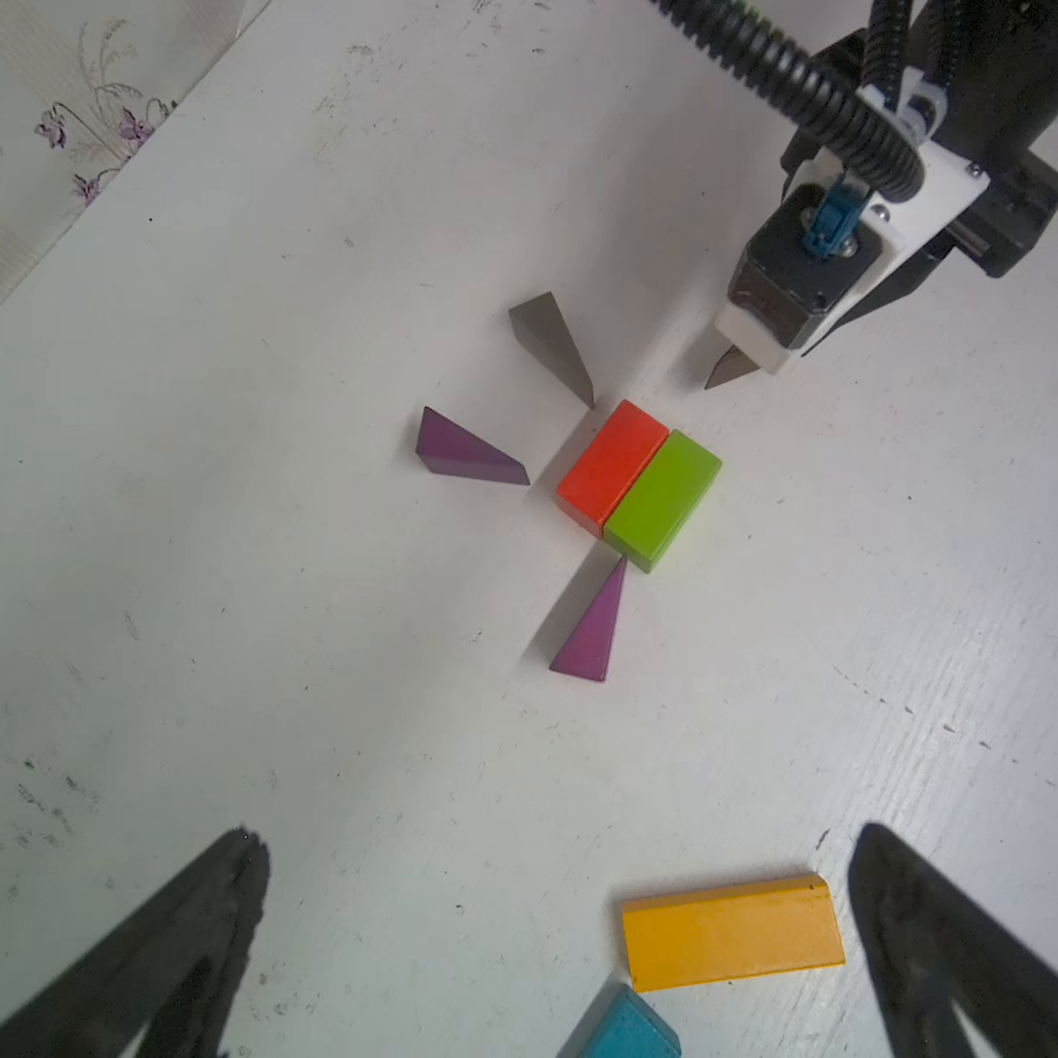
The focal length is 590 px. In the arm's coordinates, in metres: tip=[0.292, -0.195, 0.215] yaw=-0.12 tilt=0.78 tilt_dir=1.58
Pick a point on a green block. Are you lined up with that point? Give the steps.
Green block: at (670, 487)
Spot straight below the gripper: (610, 765)
Gap right in the image ≈ 0.034 m
Gap up in the image ≈ 0.122 m
Image right, in the arm's axes = (cos(yaw), sin(yaw)) = (cos(-0.12), sin(-0.12)) = (0.993, -0.120)
Image up, in the arm's axes = (-sin(yaw), cos(yaw)) = (0.120, 0.993)
Move = gap right * image right + gap up * image up = 0.034 * (0.993, -0.120) + 0.122 * (0.120, 0.993) = (0.048, 0.117) m
New position = tip + move = (0.292, -0.195) + (0.048, 0.117) = (0.340, -0.078) m
Length of the move = sqrt(0.048^2 + 0.117^2) = 0.126 m
Lined up (within 0.02 m)? 0.126 >= 0.02, so no
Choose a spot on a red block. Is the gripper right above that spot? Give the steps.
Red block: at (629, 438)
Spot straight below the gripper: (610, 765)
Gap right in the image ≈ 0.015 m
Gap up in the image ≈ 0.148 m
Image right, in the arm's axes = (cos(yaw), sin(yaw)) = (cos(-0.12), sin(-0.12)) = (0.993, -0.120)
Image up, in the arm's axes = (-sin(yaw), cos(yaw)) = (0.120, 0.993)
Move = gap right * image right + gap up * image up = 0.015 * (0.993, -0.120) + 0.148 * (0.120, 0.993) = (0.033, 0.145) m
New position = tip + move = (0.292, -0.195) + (0.033, 0.145) = (0.325, -0.050) m
Length of the move = sqrt(0.033^2 + 0.145^2) = 0.149 m
Lined up (within 0.02 m)? 0.149 >= 0.02, so no
